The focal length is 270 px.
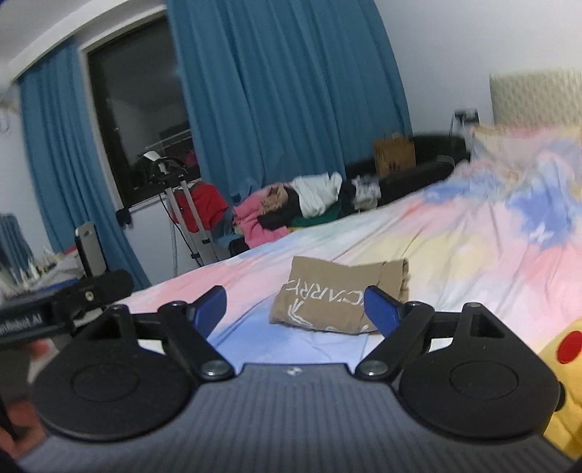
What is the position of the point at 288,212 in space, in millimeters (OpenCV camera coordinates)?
(-37, -85, 1524)

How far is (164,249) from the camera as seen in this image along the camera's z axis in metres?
1.93

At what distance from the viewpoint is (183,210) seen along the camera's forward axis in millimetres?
1549

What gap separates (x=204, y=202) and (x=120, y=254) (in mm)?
901

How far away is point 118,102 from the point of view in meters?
1.67

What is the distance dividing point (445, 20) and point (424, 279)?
1593 millimetres

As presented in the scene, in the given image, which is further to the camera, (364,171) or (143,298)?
(364,171)

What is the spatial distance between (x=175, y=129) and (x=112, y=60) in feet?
2.99

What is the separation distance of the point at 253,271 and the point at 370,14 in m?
2.10

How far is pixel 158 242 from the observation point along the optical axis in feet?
6.25

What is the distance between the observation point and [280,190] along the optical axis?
1.55 m

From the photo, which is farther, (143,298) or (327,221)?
(327,221)

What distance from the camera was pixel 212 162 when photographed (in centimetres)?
176.6

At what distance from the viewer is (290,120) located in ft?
5.99

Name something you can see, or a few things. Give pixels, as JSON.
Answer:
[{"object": "yellow plush toy", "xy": [561, 360]}]

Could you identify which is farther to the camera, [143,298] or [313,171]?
[313,171]

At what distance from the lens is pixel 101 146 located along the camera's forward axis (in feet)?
5.48

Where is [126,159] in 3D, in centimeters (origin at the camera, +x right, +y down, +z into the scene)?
(-136.8, -55.0, 182.4)
